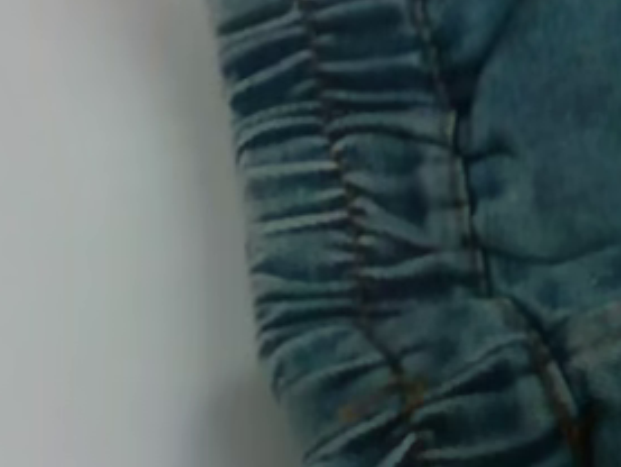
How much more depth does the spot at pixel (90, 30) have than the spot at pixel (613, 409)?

about 7.1cm

